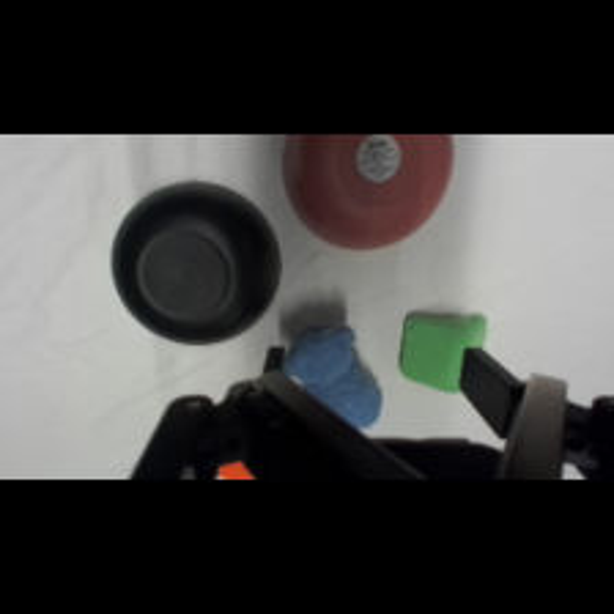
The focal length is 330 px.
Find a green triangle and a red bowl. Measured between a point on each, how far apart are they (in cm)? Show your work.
Green triangle: pixel (439, 349), depth ≈ 36.6 cm
Red bowl: pixel (368, 185), depth ≈ 33.3 cm
Gap across the image ≈ 18.9 cm
Depth gap = 36.6 - 33.3 = 3.3 cm
Distance = √(gap across the image² + depth gap²) = √(18.9² + 3.3²) = 19.2 cm
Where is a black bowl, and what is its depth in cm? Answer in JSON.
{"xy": [195, 261], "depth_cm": 30.3}
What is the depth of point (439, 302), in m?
0.394
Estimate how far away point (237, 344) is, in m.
0.388
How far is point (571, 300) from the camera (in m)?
0.405
